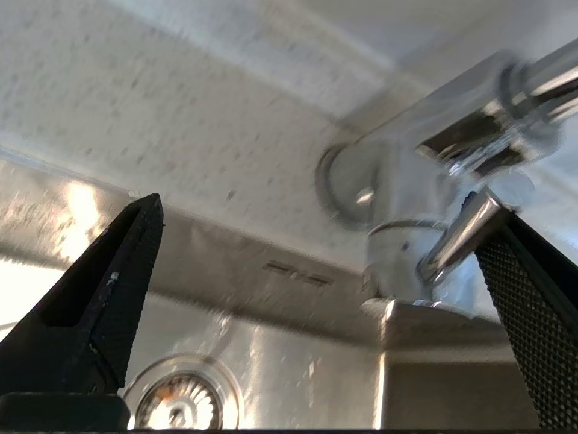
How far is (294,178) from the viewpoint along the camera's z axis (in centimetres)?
22.6

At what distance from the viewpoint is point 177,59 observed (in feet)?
0.67

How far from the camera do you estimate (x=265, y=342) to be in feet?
1.40

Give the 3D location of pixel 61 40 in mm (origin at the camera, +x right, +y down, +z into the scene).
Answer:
(-105, -81, 178)

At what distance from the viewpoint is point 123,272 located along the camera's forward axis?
86 mm

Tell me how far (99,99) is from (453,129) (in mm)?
158

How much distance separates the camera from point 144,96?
0.19 meters

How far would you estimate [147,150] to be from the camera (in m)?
0.19

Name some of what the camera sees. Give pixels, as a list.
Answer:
- thin lever [460, 237]

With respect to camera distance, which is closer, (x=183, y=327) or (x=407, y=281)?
(x=407, y=281)

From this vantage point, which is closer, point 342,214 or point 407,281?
point 407,281

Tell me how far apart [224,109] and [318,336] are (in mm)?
313

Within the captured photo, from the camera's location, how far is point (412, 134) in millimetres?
178

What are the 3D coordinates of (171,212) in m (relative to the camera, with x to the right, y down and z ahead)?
(-0.059, -0.002, 0.195)

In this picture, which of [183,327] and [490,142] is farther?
[183,327]

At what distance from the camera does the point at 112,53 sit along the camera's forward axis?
189 mm

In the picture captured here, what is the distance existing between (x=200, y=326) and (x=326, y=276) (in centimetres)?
19.5

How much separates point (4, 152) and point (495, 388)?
0.42 m
